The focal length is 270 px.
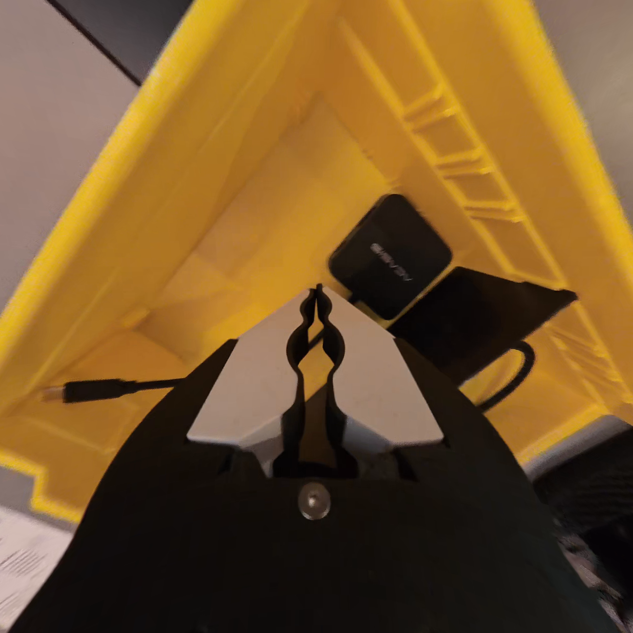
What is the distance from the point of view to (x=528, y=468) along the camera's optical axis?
0.963 feet

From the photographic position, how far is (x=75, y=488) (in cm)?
11.3

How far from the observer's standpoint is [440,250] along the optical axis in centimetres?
16.7

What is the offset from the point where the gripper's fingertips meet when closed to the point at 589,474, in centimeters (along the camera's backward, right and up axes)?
(-12.9, 28.9, -18.2)

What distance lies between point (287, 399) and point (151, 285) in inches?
4.41

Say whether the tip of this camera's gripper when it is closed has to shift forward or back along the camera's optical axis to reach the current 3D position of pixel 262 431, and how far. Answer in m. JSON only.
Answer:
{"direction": "back", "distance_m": 0.086}

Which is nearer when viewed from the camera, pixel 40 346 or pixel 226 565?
pixel 226 565

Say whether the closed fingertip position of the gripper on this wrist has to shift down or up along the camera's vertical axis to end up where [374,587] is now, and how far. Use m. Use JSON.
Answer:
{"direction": "down", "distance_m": 0.056}

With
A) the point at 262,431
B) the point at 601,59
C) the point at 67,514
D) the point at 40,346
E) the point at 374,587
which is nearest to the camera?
the point at 374,587

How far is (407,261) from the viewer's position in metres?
0.168

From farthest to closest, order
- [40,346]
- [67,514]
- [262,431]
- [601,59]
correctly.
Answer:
[601,59] → [67,514] → [40,346] → [262,431]

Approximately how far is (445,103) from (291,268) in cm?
11.3

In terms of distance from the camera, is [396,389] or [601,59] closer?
[396,389]

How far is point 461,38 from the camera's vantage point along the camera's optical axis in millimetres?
62

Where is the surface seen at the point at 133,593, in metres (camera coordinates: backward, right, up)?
(-0.039, -0.027, -0.041)

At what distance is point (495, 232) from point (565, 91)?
0.203 ft

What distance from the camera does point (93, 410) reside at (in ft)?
0.437

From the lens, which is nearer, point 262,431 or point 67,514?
point 262,431

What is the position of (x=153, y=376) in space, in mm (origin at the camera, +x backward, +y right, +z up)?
(-166, -102, -38)

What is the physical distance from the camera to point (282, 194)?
155 millimetres

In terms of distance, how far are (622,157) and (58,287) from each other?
295 millimetres

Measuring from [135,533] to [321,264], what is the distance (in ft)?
0.498

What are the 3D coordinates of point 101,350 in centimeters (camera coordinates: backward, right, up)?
(-14.7, -11.9, -1.9)

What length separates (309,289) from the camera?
0.420 feet

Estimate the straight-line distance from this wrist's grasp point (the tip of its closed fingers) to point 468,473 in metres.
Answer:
0.111

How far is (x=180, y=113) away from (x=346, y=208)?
0.376 feet

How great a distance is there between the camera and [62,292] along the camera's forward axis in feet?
0.244
